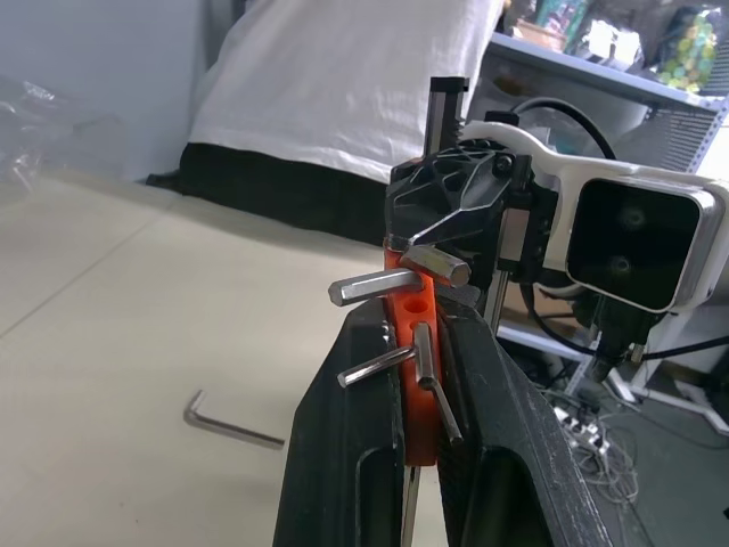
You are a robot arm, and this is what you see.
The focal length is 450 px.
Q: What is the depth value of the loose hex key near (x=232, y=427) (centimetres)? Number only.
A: 29.1
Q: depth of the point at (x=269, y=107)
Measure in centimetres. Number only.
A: 60.6
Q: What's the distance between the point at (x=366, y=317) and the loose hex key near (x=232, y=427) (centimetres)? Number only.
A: 24.5
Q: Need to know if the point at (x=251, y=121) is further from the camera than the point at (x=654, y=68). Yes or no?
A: No.
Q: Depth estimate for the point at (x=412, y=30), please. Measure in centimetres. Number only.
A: 58.7
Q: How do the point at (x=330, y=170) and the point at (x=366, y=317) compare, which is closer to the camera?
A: point at (x=366, y=317)
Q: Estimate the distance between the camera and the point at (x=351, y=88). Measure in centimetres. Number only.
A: 59.3
